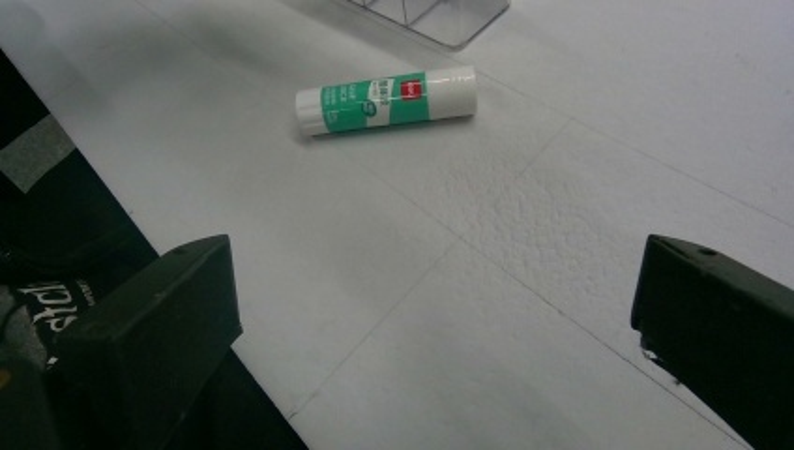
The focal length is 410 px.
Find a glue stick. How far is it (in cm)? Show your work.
Location: (382, 98)
Endpoints: (297, 113), (475, 89)
Apparent size = √((475 − 297)² + (113 − 89)²) = 180 px
Physical size ≈ 9.5 cm
Distance from the camera = focal length × physical size ÷ apparent size = 410 × 9.5 ÷ 180 = 21.6 cm
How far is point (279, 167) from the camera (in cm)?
23.0
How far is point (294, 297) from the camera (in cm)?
19.1
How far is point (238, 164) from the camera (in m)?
0.237
